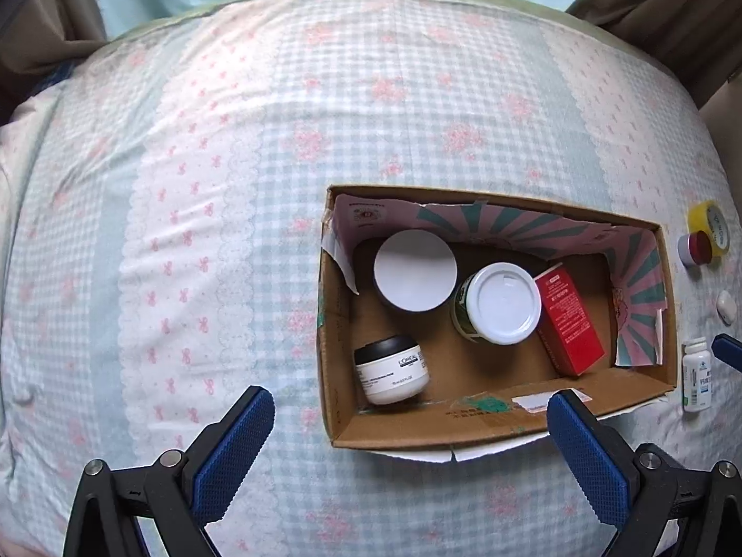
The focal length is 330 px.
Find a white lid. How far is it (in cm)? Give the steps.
Location: (504, 297)
Edges: (485, 267), (522, 340)
Size in pixels = sqrt((522 - 485)**2 + (340 - 267)**2) = 82 px
Actual size ~ 6.9 cm
Distance = focal length * actual size / size in pixels = 330 * 6.9 / 82 = 27.8 cm
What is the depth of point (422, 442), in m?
0.20
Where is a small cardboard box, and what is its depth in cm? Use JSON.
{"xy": [465, 404], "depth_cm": 26.2}
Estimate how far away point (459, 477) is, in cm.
28.9
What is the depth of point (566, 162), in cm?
35.4
